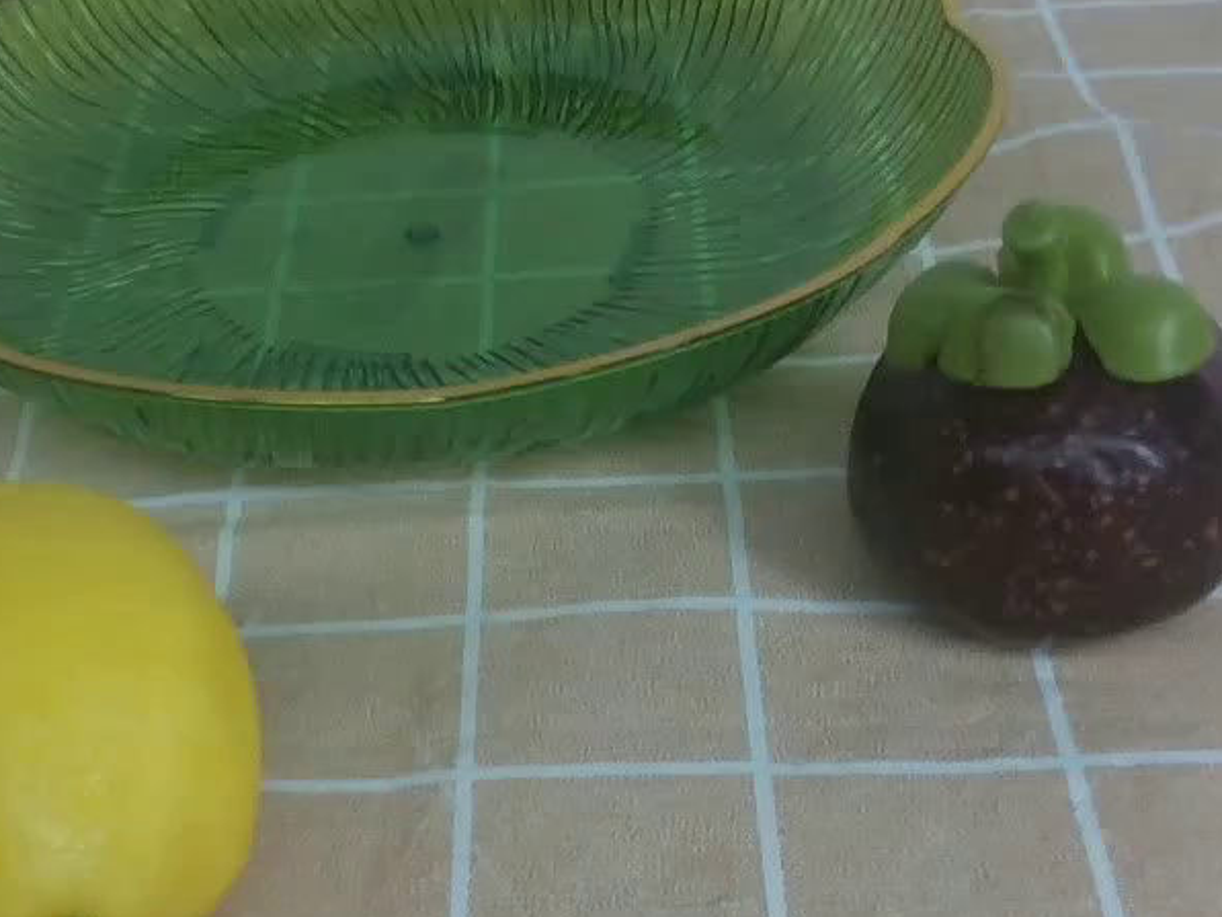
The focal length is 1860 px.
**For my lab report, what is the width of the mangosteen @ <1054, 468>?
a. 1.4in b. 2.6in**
b. 2.6in

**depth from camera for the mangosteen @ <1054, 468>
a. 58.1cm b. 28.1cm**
b. 28.1cm

